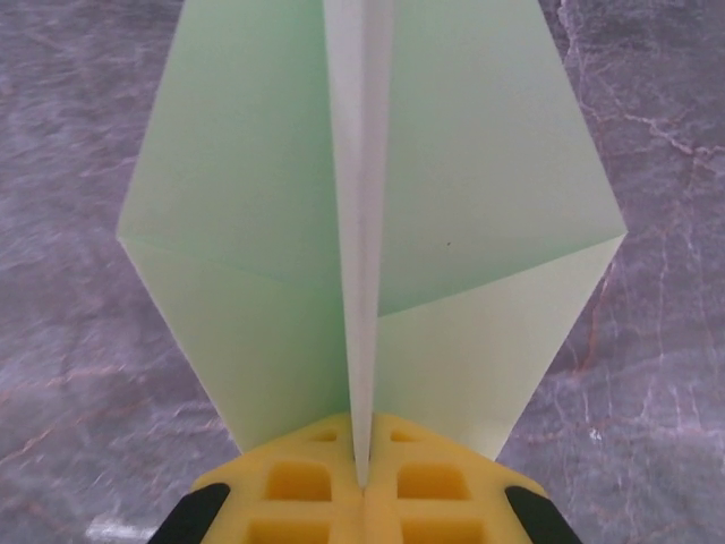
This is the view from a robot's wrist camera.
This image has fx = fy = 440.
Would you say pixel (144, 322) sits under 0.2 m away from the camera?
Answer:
yes
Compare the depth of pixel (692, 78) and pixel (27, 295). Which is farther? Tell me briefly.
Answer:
Between pixel (692, 78) and pixel (27, 295), the greater distance from the camera belongs to pixel (27, 295).
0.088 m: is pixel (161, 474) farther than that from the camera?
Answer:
yes
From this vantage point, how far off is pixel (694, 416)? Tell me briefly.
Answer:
Along the camera's viewing axis, pixel (694, 416) is 0.111 m out.
